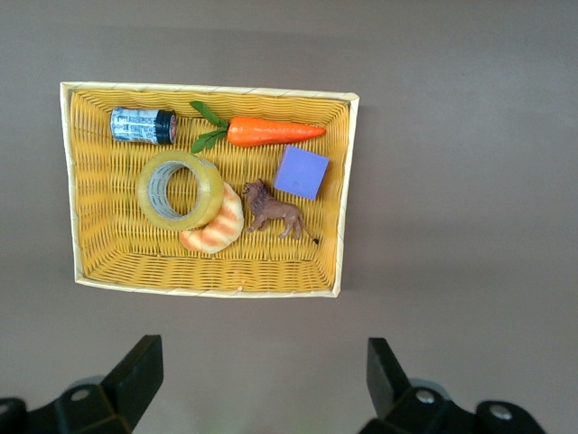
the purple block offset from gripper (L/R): Right: 1.1 inches.
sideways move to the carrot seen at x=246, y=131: Left: 2.0 inches.
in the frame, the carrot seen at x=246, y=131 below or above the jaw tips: Above.
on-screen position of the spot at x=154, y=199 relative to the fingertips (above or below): Above.
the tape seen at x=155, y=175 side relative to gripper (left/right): Left.
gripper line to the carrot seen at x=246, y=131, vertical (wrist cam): Up: 5.6 inches.
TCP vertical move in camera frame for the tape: Up.
